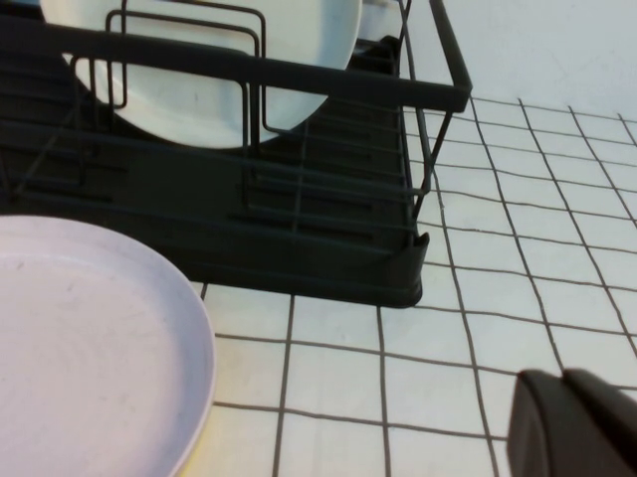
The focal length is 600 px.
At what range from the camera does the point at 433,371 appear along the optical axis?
0.334m

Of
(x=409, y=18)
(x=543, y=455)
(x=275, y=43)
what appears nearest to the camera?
(x=543, y=455)

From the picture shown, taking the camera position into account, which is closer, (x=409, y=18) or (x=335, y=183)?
(x=335, y=183)

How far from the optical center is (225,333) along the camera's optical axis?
33.0 centimetres

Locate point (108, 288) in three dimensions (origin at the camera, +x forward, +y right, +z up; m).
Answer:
(0.329, -0.110, -0.024)

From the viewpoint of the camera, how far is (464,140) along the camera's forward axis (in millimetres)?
528

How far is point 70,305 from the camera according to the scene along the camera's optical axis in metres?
0.320

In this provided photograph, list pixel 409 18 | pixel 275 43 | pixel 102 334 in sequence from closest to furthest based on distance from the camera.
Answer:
pixel 102 334
pixel 275 43
pixel 409 18

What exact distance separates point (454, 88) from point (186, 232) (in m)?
0.173

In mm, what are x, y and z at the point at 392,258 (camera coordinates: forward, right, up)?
(354, 48, -8)

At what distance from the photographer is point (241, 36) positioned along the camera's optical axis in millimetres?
387

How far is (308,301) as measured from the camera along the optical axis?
1.167 ft

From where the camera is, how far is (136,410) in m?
0.282

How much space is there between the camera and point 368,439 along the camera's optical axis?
0.970 feet

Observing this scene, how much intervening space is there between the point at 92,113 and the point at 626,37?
1.583 ft

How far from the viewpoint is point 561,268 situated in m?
0.418

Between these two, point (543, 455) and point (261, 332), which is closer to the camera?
point (543, 455)

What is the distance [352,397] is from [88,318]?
0.144 meters

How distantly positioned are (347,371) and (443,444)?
6.0 cm

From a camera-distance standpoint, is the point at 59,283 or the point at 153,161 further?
the point at 153,161

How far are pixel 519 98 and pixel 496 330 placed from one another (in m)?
0.327

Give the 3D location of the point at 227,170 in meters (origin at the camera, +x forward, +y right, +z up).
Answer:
(0.411, -0.057, 0.051)

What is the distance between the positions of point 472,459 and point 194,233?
196mm
